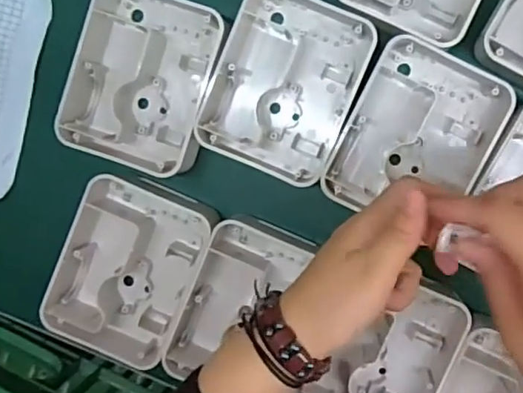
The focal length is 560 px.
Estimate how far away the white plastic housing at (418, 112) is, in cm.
41.5
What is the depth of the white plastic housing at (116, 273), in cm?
43.9
